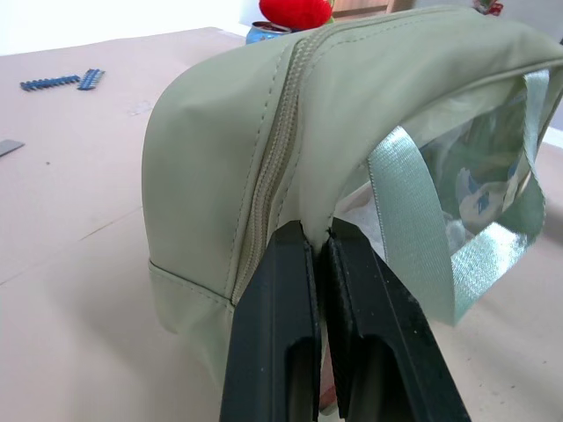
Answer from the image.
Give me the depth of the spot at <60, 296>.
Roughly 202 millimetres.
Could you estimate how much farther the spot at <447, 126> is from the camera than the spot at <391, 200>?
Roughly 28 millimetres.
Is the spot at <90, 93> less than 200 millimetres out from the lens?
No.
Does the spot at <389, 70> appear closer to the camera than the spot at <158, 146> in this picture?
Yes.
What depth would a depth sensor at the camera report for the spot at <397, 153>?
Depth: 110 millimetres.
